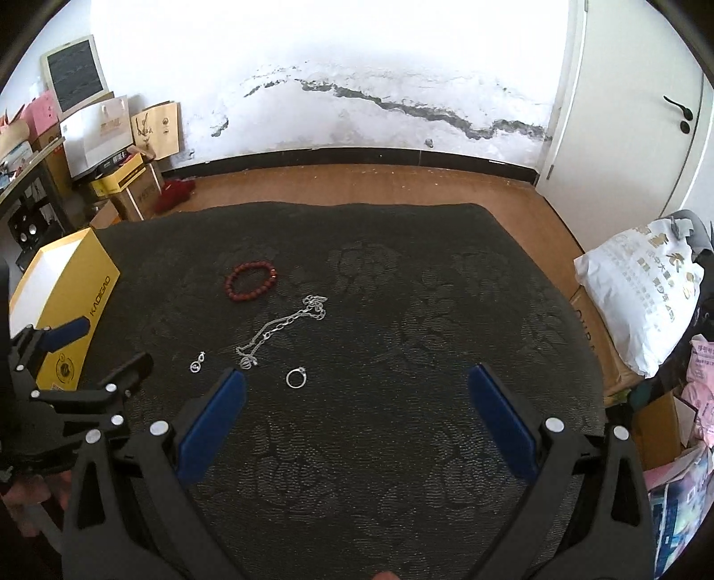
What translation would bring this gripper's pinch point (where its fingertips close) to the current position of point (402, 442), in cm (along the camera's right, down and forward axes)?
(3.7, 9.5, 8.3)

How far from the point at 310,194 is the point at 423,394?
3.988 ft

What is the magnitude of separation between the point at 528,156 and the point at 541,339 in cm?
164.0

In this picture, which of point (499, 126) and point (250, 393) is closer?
point (250, 393)

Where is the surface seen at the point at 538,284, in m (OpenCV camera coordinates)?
(0.255, -0.012, 0.329)

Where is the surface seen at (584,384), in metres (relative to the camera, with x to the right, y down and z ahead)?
(0.271, 0.110, 0.231)

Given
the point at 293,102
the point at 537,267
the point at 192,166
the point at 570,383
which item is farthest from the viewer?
the point at 192,166

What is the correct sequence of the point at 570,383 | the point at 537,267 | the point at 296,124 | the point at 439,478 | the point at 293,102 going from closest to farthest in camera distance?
1. the point at 439,478
2. the point at 570,383
3. the point at 537,267
4. the point at 293,102
5. the point at 296,124

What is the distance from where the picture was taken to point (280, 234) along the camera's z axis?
1.262 feet

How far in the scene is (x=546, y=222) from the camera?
1.202m

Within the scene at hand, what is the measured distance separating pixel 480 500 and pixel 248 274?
1.198 feet

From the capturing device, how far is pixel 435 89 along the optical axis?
43.58 inches

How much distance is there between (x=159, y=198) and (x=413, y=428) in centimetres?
172.1

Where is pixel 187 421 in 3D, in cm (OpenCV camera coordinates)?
(-5.4, 4.0, 6.6)

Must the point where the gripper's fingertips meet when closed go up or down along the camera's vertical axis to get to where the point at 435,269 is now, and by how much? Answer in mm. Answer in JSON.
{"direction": "up", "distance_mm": 66}

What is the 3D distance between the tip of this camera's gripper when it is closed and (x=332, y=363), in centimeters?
13.9

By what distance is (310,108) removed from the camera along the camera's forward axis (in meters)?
1.207

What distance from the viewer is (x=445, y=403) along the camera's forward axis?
9.22 inches

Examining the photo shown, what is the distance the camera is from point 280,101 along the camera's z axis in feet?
3.815

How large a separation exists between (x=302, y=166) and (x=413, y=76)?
823 millimetres

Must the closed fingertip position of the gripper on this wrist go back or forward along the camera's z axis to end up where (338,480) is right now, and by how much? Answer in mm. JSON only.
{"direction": "forward", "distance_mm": 62}

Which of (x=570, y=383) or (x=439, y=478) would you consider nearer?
(x=439, y=478)

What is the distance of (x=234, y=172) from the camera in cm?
146.9

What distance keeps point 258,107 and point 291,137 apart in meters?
0.273

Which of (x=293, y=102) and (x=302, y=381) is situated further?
(x=293, y=102)

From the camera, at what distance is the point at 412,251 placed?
363 millimetres

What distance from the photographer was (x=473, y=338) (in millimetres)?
278
